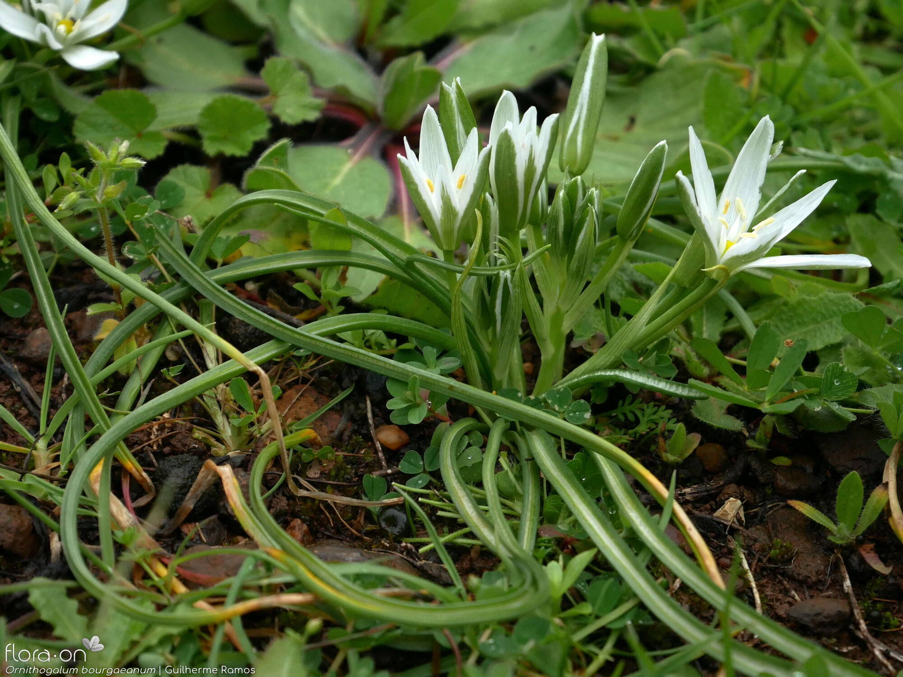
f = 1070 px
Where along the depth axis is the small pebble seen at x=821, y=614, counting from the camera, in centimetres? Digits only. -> 15.3
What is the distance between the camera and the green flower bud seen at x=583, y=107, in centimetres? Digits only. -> 17.2
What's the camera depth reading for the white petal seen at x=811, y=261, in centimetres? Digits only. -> 15.8
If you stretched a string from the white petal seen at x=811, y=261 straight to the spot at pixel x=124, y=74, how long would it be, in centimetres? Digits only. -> 15.1
